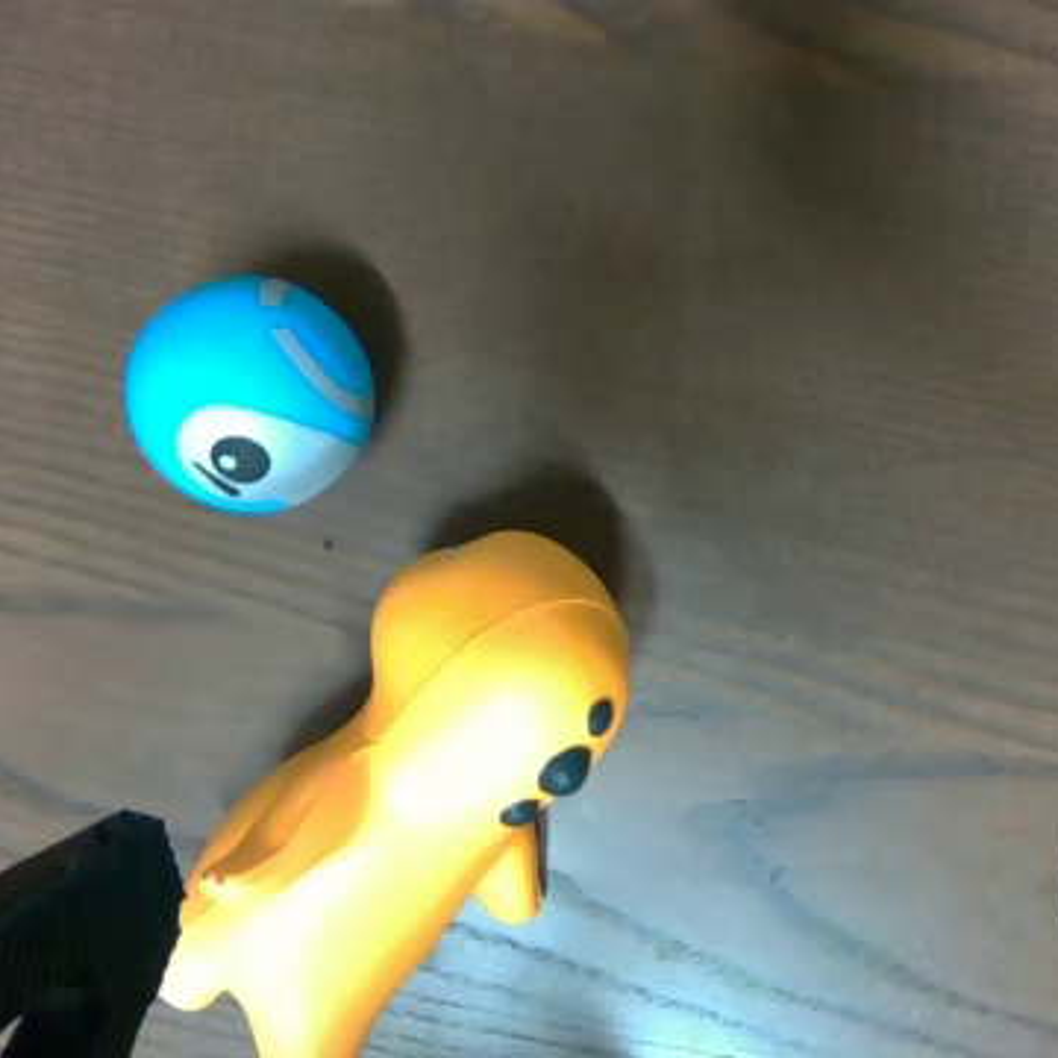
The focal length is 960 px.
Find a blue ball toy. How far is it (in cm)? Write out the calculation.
Pixel: (248, 395)
Endpoints: (163, 309), (334, 479)
Size in the image = sqrt((334 - 163)^2 + (479 - 309)^2) = 241 px
Real size: about 5.5 cm
Distance from the camera = focal length * real size / size in the image = 960 * 5.5 / 241 = 21.9 cm
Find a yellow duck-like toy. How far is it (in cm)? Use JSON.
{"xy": [386, 827], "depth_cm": 20.9}
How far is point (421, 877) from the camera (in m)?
0.21
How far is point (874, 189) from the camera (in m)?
0.27
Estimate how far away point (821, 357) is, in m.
0.27
